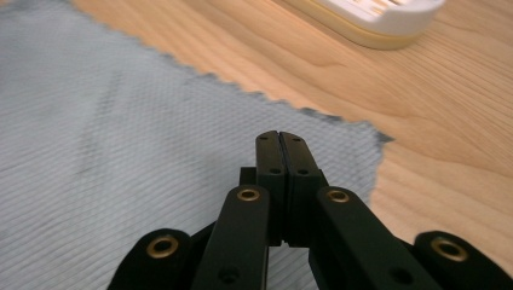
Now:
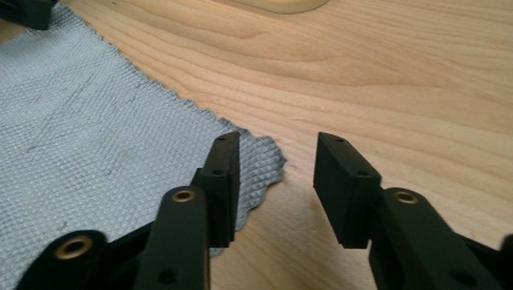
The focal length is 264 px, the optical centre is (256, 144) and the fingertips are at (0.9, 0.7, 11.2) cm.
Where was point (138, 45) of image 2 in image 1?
[192, 41]
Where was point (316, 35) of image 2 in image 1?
[397, 83]
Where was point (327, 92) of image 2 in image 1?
[406, 159]
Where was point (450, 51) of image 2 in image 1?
out of view
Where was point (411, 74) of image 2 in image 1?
[500, 160]
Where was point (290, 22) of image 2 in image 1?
[369, 59]
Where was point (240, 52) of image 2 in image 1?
[311, 83]
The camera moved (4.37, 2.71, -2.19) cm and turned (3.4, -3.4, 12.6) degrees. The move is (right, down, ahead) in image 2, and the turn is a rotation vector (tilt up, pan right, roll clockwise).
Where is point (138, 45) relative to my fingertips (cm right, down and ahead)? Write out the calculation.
Same point in image 1: (192, 41)
Lens distortion: small
Corrected for the turn = (192, 41) rotated by (-3.4, 3.4, -12.6) degrees = (191, 74)
Parallax in x = 191 − 138 = 53 px
Pixels from centre = 191 − 256 = -65 px
Depth = (focal length × move right − pixels from centre × move ahead) ÷ parallax = (264 × 4.37 − (-65) × (-2.19)) ÷ 53 = (1153.68 − 142.35) ÷ 53 = 1011.33 ÷ 53 = 19.1 cm
Right of the camera ≈ -8.6 cm
Down from the camera ≈ -7.3 cm
From the fingertips = (right, down, depth) − fingertips = (-8.6, -7.3, 19.1) − (0.9, 0.7, 11.2) = (-9.5, -8.0, 7.9) cm
Between the fingers? no
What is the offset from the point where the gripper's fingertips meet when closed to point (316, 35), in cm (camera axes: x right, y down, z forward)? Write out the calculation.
Same point in image 1: (397, 83)
Lens distortion: small
Corrected for the turn = (397, 83) rotated by (-3.4, 3.4, -12.6) degrees = (400, 66)
Parallax in x = 400 − 316 = 84 px
Pixels from centre = 400 − 256 = 144 px
Depth = (focal length × move right − pixels from centre × move ahead) ÷ parallax = (264 × 4.37 − 144 × (-2.19)) ÷ 84 = (1153.68 − (-315.36)) ÷ 84 = 1469.04 ÷ 84 = 17.5 cm
Right of the camera = (x − centre x) × depth ÷ focal length = (316 − 256) × 17.5 ÷ 264 = 4.0 cm
Down from the camera = (y − centre y) × depth ÷ focal length = (35 − 144) × 17.5 ÷ 264 = -7.2 cm
From the fingertips = (right, down, depth) − fingertips = (4.0, -7.2, 17.5) − (0.9, 0.7, 11.2) = (3.1, -7.9, 6.3) cm
Between the fingers? no
